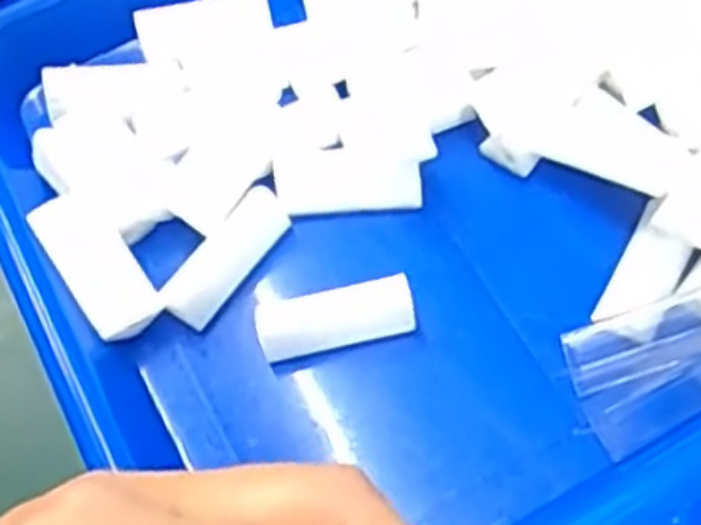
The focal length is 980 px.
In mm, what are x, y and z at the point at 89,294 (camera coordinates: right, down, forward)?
(-76, 9, 288)

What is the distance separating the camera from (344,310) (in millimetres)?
292

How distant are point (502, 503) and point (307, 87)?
146 mm

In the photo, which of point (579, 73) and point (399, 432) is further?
point (579, 73)

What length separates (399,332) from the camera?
29.1 centimetres

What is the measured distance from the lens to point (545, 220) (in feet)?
1.004

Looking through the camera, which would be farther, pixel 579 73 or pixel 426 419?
pixel 579 73

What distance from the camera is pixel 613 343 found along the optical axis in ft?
0.878

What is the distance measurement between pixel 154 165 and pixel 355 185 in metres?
0.063

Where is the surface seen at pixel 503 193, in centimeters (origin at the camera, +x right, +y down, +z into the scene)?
(4.9, -2.2, 31.3)

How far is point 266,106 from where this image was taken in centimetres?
31.8

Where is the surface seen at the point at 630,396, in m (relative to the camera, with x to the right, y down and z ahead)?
(0.076, 0.036, 0.264)

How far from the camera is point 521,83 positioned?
30.6cm

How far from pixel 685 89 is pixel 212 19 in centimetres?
15.8

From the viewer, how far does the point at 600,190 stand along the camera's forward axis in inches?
11.86

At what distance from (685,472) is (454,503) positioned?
0.063m

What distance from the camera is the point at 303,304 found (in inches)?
11.51

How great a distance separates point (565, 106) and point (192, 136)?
11.8 cm

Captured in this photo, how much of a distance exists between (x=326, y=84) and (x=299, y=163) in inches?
1.23

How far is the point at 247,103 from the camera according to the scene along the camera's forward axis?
319mm

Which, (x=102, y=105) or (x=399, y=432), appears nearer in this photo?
(x=399, y=432)
